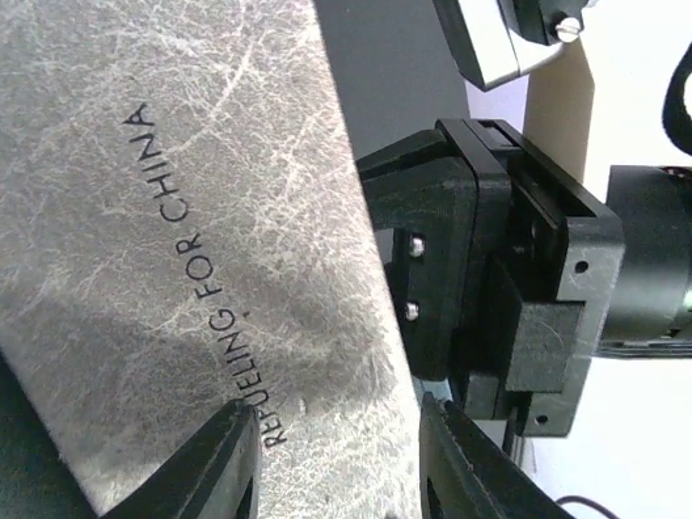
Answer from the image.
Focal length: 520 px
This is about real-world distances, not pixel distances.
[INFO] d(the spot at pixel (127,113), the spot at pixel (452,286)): 103 millimetres
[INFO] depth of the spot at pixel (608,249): 118 millimetres
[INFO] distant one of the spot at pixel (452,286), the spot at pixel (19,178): The spot at pixel (452,286)
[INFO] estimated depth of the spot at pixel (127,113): 83 millimetres
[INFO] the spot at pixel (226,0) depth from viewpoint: 81 millimetres
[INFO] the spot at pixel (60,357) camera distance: 92 millimetres
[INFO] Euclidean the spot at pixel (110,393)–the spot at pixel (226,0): 73 millimetres
